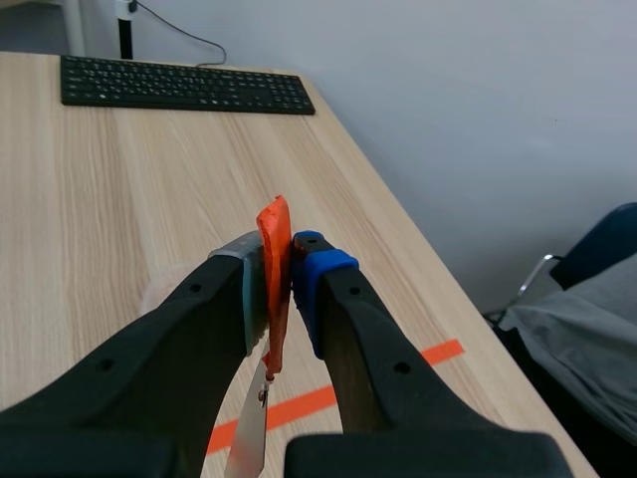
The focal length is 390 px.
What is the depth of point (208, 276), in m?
0.093
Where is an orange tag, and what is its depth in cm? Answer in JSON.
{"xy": [275, 258], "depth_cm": 10.9}
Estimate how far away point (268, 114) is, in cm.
70.0
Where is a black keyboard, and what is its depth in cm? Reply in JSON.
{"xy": [92, 82], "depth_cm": 58.7}
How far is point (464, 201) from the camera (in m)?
0.922
